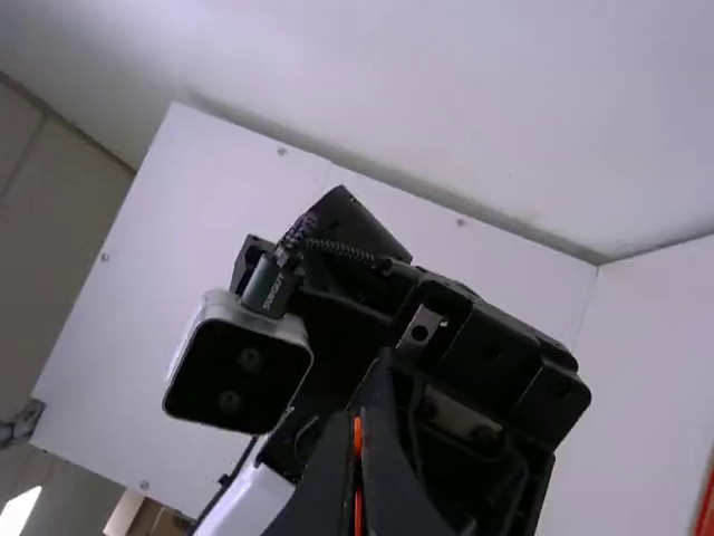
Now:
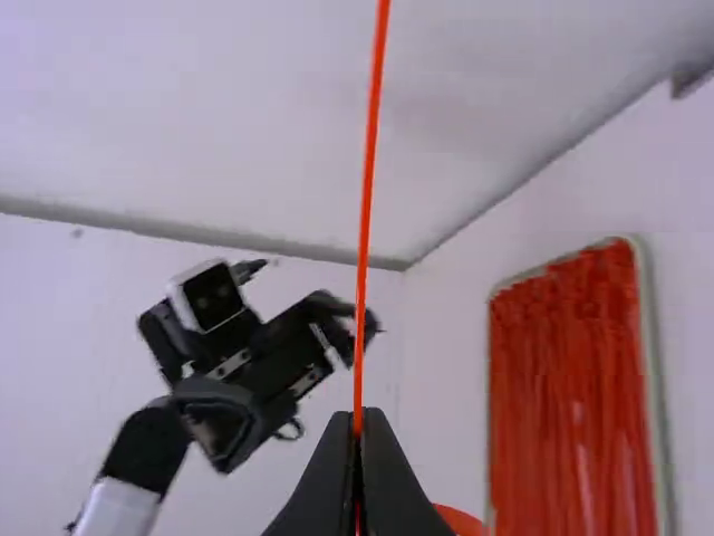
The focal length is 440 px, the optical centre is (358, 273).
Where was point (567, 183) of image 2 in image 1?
out of view
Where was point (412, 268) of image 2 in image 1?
[610, 265]
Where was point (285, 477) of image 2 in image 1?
hidden
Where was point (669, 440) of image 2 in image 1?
out of view
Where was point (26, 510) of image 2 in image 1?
hidden
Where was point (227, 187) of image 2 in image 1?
[443, 130]
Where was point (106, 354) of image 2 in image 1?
hidden
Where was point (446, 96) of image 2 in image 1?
out of view
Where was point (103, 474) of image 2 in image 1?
moved
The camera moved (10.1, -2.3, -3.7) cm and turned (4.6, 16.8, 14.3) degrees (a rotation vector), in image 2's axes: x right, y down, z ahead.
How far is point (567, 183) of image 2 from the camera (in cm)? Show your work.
In image 1: out of view, so can't triangulate
Estimated depth: about 51.0 cm
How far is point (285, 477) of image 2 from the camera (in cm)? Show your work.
In image 1: hidden, so can't triangulate
Estimated depth: about 86.5 cm
